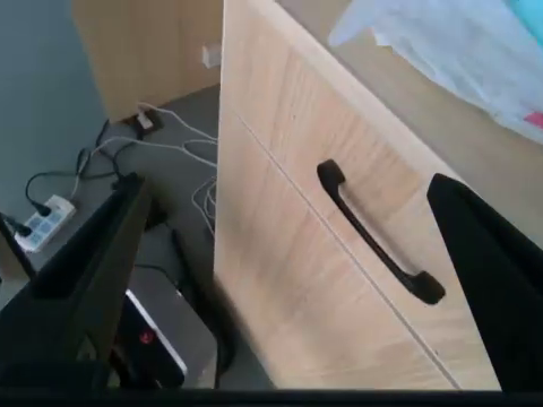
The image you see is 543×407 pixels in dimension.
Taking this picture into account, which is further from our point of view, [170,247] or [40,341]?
[170,247]

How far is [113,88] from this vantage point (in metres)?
1.313

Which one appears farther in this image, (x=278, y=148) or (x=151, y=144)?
(x=151, y=144)

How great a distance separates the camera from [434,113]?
0.792ft

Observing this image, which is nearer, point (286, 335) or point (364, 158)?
point (364, 158)

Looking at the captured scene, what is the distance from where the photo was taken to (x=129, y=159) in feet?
4.469

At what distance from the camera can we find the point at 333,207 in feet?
1.161

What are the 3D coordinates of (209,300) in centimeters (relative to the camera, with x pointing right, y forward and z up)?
(-19.4, 116.1, -30.5)

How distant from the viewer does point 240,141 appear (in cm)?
46.1

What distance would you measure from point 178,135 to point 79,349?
1421 mm

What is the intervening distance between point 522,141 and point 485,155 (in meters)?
0.028

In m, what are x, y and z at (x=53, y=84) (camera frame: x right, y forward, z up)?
(-0.831, 1.385, 0.456)

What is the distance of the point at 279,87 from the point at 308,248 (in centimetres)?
19.1

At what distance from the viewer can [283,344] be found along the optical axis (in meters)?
0.721

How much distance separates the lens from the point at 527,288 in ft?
0.262

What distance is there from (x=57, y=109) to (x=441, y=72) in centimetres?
149.4

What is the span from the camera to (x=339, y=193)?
0.335m

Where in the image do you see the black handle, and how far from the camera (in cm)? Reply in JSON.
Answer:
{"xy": [379, 249], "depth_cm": 29.5}
